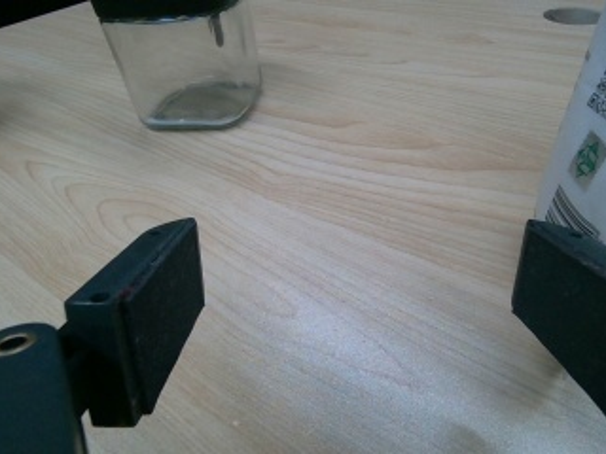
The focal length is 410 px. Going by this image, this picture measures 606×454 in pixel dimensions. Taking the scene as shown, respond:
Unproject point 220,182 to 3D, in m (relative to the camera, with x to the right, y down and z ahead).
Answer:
(-0.042, -0.023, 0.214)

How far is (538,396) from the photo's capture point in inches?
4.62

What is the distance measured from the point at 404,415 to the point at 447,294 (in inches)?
1.91

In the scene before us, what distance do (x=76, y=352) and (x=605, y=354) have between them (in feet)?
0.284

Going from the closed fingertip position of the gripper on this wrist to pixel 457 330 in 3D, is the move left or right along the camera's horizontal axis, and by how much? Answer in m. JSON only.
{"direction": "right", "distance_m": 0.038}

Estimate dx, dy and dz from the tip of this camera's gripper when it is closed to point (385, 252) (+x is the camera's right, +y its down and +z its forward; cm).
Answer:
(1.9, 0.4, 5.5)

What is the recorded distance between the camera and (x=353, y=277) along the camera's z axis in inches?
6.25

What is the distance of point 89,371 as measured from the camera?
6.7cm

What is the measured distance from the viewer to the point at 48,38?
43.6cm

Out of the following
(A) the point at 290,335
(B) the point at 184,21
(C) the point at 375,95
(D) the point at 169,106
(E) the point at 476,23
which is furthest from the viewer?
(E) the point at 476,23

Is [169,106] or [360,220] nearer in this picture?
[360,220]

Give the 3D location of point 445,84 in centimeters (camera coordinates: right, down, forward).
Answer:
(9.6, -9.6, 27.2)

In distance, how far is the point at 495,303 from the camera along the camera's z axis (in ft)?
0.467

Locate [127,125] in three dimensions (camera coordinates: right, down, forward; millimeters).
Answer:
(-114, -66, 273)

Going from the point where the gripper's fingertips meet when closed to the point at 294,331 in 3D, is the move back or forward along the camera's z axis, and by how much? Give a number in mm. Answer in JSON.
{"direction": "forward", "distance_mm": 31}

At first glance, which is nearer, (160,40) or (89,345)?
(89,345)

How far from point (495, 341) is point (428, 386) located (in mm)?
28

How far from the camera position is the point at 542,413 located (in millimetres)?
114

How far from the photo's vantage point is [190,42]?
0.217 m

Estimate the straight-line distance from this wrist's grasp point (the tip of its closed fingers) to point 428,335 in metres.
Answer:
0.048

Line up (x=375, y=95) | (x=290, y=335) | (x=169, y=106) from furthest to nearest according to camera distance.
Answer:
(x=375, y=95)
(x=169, y=106)
(x=290, y=335)

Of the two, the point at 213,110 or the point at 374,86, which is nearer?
the point at 213,110

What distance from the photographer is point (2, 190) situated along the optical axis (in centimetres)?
23.1

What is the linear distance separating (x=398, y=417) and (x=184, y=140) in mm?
196

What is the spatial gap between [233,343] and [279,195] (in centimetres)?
8.1

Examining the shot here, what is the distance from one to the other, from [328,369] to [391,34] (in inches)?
12.23

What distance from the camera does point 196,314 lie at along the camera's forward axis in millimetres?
98
